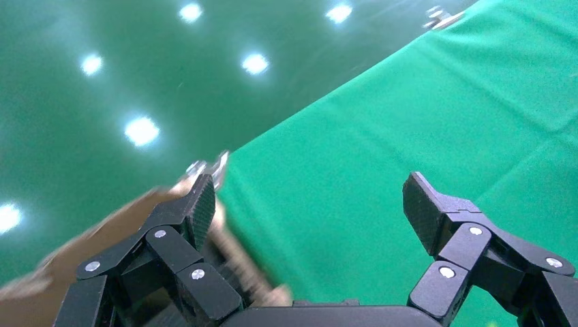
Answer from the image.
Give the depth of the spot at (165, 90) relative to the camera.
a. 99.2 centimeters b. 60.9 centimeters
b.
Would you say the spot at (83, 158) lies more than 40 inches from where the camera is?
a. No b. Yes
a.
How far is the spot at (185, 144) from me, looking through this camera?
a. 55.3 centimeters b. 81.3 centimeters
a.
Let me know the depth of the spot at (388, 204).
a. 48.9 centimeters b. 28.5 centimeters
a.
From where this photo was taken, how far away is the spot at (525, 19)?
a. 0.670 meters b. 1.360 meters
a.
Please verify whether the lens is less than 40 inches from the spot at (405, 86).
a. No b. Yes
b.
